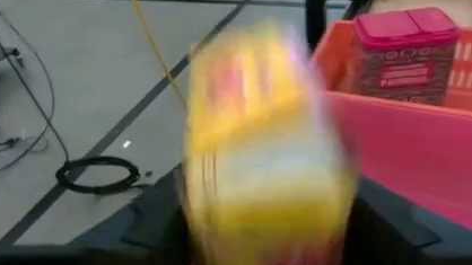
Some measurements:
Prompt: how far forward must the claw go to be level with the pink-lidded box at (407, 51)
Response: 15.4 cm

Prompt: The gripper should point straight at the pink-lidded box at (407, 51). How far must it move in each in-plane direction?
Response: 11.9 cm right, then 0.4 cm up

